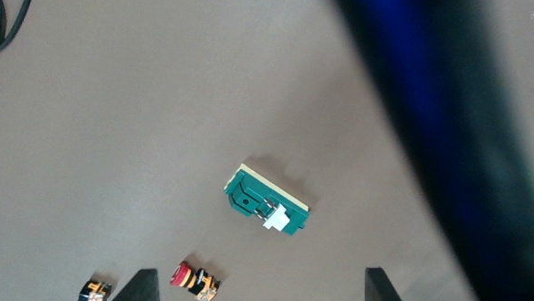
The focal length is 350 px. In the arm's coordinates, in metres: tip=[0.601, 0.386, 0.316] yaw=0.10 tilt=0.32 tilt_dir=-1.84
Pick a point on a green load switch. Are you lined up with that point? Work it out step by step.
Green load switch: pixel (253, 195)
Going straight down, the gripper lands at: (302, 97)
Error right in the picture ~ -0.060 m
Error up in the picture ~ -0.121 m
Picture right, in the arm's axes = (cos(yaw), sin(yaw)) = (cos(0.10), sin(0.10)) = (0.995, 0.100)
Picture up, in the arm's axes = (-sin(yaw), cos(yaw)) = (-0.100, 0.995)
Move = error right * picture right + error up * picture up = -0.060 * (0.995, 0.100) + (-0.121) * (-0.100, 0.995) = (-0.048, -0.126) m
Goal = tip + move = (0.601, 0.386) + (-0.048, -0.126) = (0.553, 0.260) m
Length of the move = sqrt((-0.048)**2 + (-0.126)**2) = 0.135 m
Lined up (within 0.02 m)? 0.135 >= 0.02, so no
